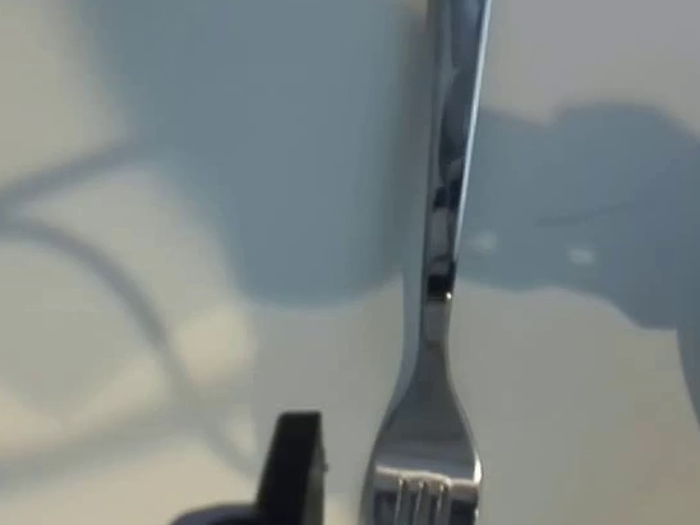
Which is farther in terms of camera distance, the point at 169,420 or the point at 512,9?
the point at 169,420

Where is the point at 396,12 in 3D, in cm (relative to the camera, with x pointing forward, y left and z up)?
(21.6, -1.1, 5.6)

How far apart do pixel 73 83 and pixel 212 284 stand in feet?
0.190

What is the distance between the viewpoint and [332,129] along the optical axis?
0.731 feet

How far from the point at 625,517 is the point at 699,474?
0.069ft

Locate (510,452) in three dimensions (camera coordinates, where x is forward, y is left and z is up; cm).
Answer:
(22.7, -4.0, -4.7)

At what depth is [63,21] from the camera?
0.231 m

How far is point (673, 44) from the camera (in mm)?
205

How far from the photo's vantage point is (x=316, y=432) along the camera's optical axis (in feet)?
0.478

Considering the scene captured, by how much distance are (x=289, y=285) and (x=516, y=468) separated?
72 mm

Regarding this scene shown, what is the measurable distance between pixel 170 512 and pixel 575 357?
11.5 centimetres

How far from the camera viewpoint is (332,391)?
9.20 inches

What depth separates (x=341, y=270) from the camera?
228 millimetres

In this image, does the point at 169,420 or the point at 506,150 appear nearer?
the point at 506,150

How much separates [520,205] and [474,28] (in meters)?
0.040

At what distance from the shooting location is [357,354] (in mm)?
231

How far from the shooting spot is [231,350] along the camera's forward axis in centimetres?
23.7

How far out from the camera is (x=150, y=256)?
0.237m

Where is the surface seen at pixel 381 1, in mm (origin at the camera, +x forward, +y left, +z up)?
(216, -7, 58)

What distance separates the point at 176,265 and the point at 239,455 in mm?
52

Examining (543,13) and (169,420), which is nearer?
(543,13)
